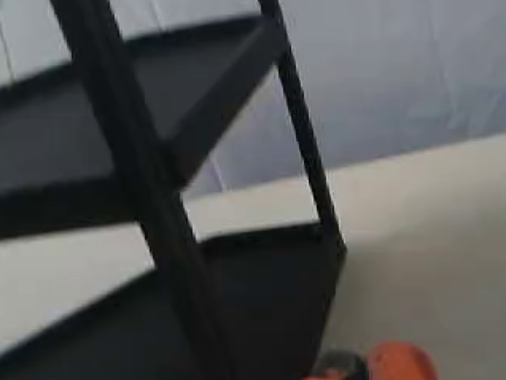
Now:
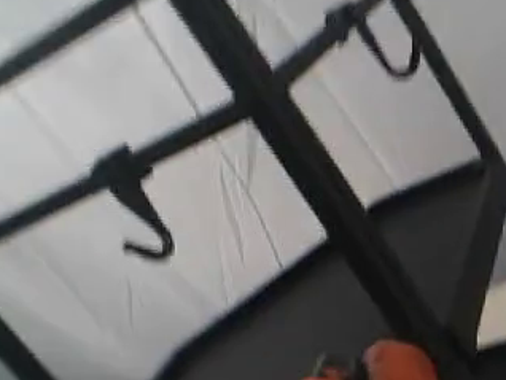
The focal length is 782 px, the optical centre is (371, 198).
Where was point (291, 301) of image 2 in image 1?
[5, 113]
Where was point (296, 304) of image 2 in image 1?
[9, 116]
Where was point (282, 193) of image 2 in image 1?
[38, 30]
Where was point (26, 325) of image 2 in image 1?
out of view
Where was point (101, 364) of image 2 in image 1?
out of view
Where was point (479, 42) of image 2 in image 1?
out of view
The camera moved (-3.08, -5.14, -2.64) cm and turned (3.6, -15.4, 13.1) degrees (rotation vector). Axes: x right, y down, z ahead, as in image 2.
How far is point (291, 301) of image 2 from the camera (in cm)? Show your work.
Match in image 1: (5, 113)
Lens distortion: small
With the camera's turn undone = (5, 113) rotated by (-3.6, 15.4, -13.1) degrees = (233, 222)
Disparity in y = 222 - 301 = -79 px
Pixels from centre = 222 - 198 = 24 px
Depth = (focal length * move down - pixels from centre * move ahead) / disparity = (782 * (-5.14) - 24 * (-2.64)) / (-79) = (-4019.48 - (-63.36)) / (-79) = -3956.12 / (-79) = 50.1 cm
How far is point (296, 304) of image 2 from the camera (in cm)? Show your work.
Match in image 1: (9, 116)
Lens distortion: small
With the camera's turn undone = (9, 116) rotated by (-3.6, 15.4, -13.1) degrees = (237, 224)
Disparity in y = 224 - 304 = -80 px
Pixels from centre = 224 - 198 = 26 px
Depth = (focal length * move down - pixels from centre * move ahead) / disparity = (782 * (-5.14) - 26 * (-2.64)) / (-80) = (-4019.48 - (-68.64)) / (-80) = -3950.84 / (-80) = 49.4 cm
